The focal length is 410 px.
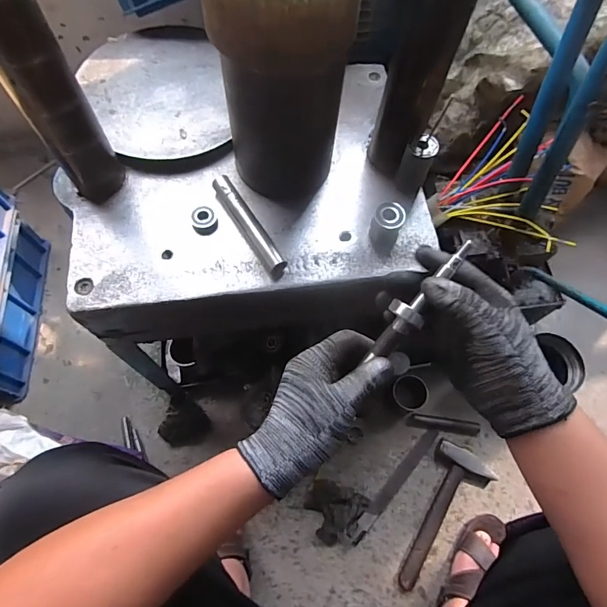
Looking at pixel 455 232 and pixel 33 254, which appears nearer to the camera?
pixel 455 232

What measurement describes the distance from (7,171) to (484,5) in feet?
3.865

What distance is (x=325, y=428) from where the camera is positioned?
32.7 centimetres

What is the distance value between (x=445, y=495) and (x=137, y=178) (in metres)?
0.776

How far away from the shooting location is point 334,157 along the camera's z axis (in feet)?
1.896

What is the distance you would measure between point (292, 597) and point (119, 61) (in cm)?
92.6

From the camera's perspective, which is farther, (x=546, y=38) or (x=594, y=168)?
(x=594, y=168)

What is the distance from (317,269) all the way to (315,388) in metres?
0.202

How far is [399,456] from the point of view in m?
0.839

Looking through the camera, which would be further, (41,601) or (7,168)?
(7,168)

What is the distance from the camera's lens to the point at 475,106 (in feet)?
2.129

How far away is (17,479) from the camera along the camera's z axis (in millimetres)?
373

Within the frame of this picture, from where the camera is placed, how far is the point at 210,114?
0.575 metres

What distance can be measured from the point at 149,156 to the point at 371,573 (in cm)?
79.5

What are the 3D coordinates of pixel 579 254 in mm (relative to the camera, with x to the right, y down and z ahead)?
(705, -126, 1052)

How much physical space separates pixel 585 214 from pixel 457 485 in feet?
2.699

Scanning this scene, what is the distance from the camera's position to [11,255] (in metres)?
0.842

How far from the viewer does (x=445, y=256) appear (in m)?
0.363

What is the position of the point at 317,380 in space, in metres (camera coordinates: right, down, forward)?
(0.012, 0.065, 0.349)

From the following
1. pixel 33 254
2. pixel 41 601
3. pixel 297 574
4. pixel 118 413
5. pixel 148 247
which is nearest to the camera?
pixel 41 601

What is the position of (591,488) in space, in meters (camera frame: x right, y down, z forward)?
(0.215, 0.138, 0.306)

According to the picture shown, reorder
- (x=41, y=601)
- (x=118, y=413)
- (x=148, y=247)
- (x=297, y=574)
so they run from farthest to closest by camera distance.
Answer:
(x=118, y=413) > (x=297, y=574) > (x=148, y=247) > (x=41, y=601)

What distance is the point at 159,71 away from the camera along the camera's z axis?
0.603 metres
